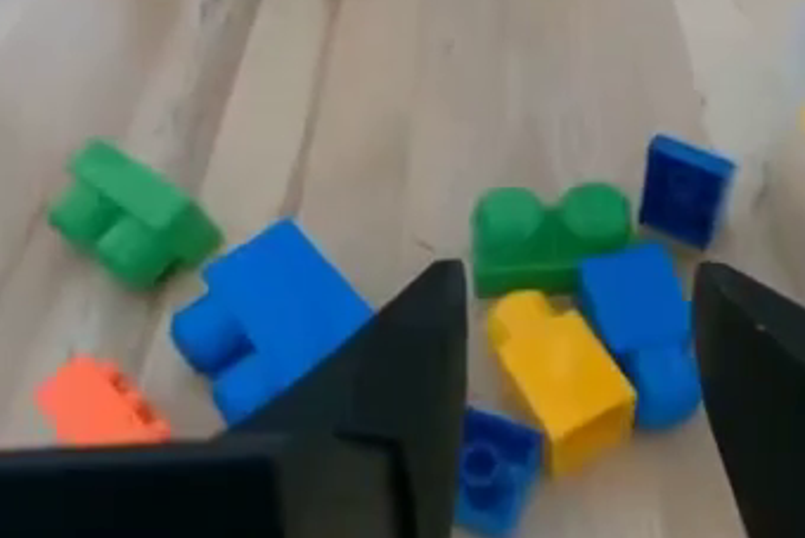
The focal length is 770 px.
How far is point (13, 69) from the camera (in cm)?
40.3
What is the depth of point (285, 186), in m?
0.344
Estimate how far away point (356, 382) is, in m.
0.069
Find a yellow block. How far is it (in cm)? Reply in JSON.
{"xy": [571, 387], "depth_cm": 24.4}
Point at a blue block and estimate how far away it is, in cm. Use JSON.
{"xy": [687, 178], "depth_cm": 29.6}
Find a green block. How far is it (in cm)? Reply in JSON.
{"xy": [536, 240], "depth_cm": 28.6}
